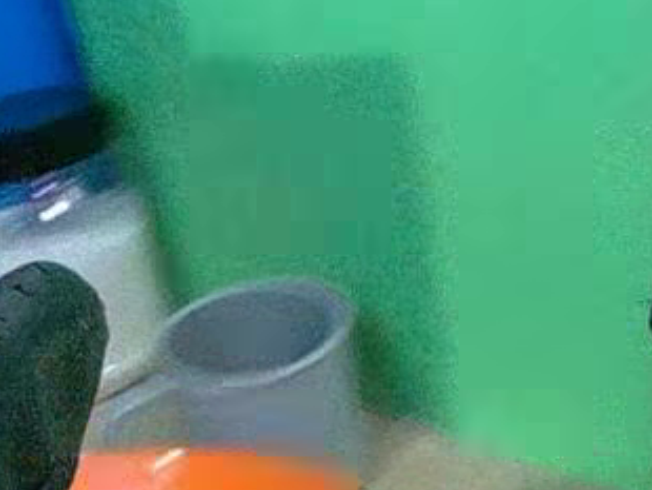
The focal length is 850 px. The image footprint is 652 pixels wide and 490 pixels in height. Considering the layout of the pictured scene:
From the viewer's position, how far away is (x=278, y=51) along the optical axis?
1.181 ft

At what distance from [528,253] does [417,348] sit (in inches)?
3.16

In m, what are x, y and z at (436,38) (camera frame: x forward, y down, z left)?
(0.305, -0.074, -0.040)

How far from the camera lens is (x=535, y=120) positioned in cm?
29.3

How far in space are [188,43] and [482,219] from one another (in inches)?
6.55

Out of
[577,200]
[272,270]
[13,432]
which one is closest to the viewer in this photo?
[13,432]

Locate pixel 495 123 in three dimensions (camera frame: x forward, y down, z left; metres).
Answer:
(0.304, -0.044, -0.061)

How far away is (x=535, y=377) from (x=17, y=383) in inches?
11.39

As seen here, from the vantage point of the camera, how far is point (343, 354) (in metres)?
0.35

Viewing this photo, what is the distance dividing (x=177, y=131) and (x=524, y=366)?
20.7cm

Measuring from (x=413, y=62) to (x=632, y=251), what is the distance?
10.4 centimetres

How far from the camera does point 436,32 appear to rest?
0.30 m

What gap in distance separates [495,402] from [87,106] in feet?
0.81

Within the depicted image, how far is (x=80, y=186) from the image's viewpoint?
0.44 meters

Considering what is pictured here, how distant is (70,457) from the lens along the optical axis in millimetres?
89

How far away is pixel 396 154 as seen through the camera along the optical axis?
0.34 metres

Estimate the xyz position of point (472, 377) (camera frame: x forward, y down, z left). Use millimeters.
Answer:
(364, 56, -62)

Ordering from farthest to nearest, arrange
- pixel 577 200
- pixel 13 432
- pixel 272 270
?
pixel 272 270 → pixel 577 200 → pixel 13 432

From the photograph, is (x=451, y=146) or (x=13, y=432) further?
(x=451, y=146)

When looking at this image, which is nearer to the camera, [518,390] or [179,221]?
[518,390]

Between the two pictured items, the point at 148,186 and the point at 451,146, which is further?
the point at 148,186

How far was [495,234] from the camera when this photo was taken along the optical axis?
0.33 meters

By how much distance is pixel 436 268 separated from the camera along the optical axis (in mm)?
351
